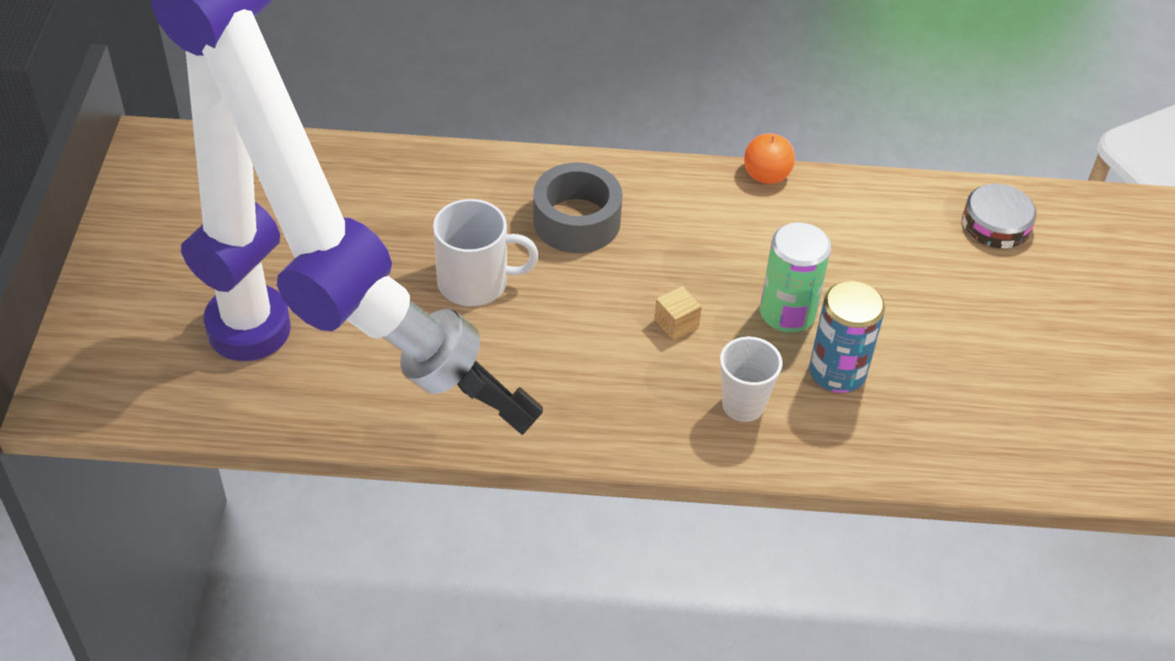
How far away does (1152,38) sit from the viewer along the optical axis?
3.585 m

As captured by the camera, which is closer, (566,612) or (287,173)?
(287,173)

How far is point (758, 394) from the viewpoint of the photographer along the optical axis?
1.656 metres

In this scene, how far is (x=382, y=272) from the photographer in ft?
4.607

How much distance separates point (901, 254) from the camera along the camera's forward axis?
187.4cm

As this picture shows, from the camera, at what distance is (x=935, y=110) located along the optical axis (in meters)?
3.401

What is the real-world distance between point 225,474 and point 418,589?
42.0cm

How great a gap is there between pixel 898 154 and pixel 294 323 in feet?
6.119

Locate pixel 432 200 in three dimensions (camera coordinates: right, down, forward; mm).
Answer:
(-191, -160, 1908)

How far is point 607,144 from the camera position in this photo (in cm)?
329.8

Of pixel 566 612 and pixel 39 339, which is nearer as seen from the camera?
pixel 39 339

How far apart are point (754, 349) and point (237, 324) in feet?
1.873

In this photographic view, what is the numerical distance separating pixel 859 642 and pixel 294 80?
1.747 meters

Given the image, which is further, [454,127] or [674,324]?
[454,127]

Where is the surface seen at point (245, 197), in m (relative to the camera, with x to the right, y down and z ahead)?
(-0.347, -0.135, 1.569)

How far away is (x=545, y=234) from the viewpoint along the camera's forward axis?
1.856 m

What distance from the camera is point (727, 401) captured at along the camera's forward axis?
66.44 inches
